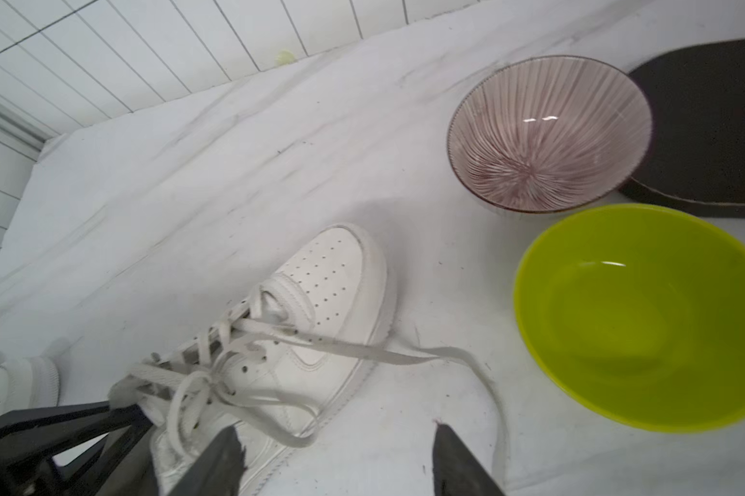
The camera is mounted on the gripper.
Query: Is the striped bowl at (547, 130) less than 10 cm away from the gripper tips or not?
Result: no
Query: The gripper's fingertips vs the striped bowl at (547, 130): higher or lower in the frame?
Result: lower
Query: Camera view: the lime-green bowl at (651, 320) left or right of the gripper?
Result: right
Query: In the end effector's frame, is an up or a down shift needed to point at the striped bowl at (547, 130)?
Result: up
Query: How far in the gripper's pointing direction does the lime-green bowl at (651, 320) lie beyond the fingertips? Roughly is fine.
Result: 0.10 m
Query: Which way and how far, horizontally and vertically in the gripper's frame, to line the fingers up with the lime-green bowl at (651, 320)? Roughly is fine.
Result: 0.19 m right / 0.03 m down
